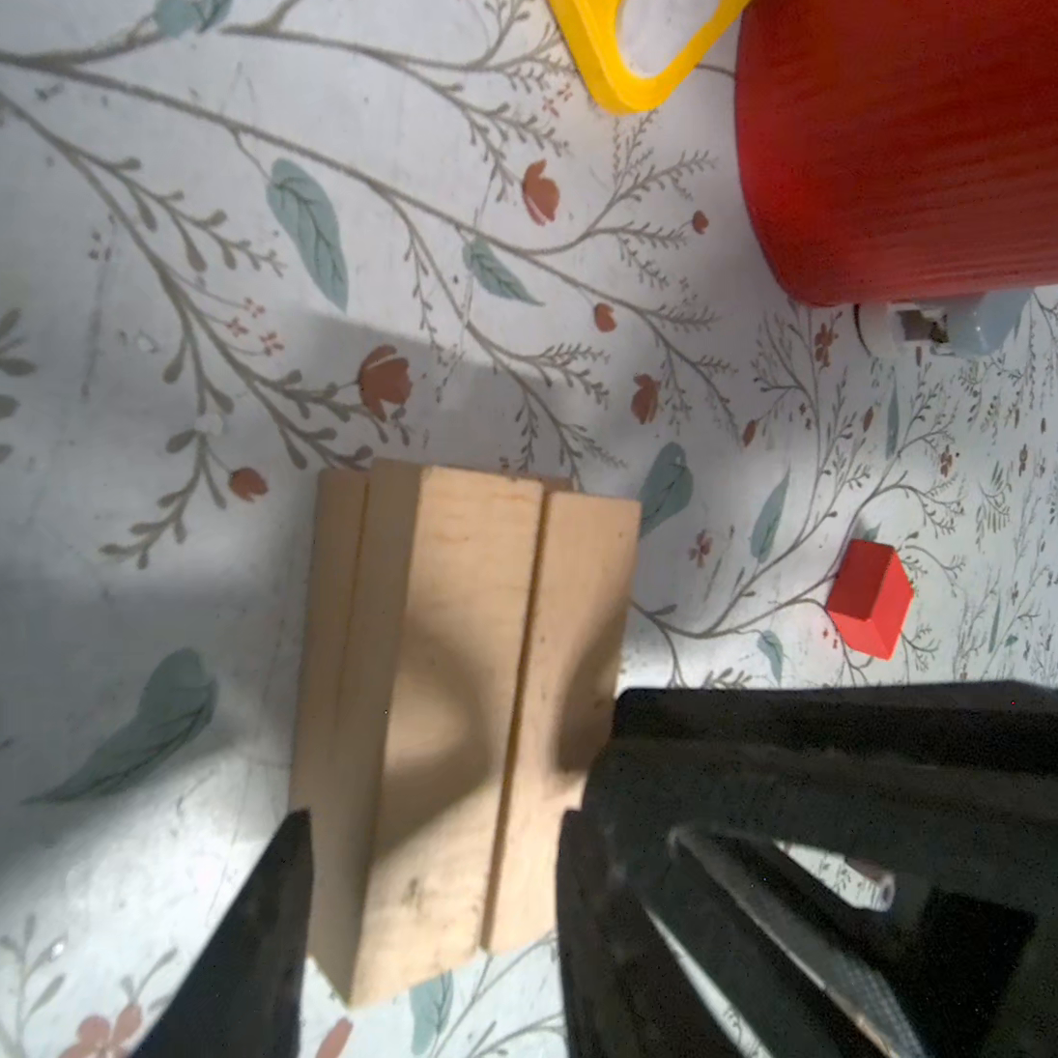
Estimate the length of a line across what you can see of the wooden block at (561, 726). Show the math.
Actual size: about 7.4 cm
Opposite edges: (531, 941), (595, 497)
Size in pixels = sqrt((595 - 531)^2 + (941 - 497)^2) = 449 px
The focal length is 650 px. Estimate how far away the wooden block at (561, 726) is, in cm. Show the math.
Distance from the camera = focal length * actual size / size in pixels = 650 * 7.4 / 449 = 10.7 cm
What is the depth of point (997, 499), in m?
0.355
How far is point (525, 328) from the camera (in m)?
0.139
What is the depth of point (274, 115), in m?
0.103
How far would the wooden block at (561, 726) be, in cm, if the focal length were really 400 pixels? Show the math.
Distance from the camera = focal length * actual size / size in pixels = 400 * 7.4 / 449 = 6.6 cm
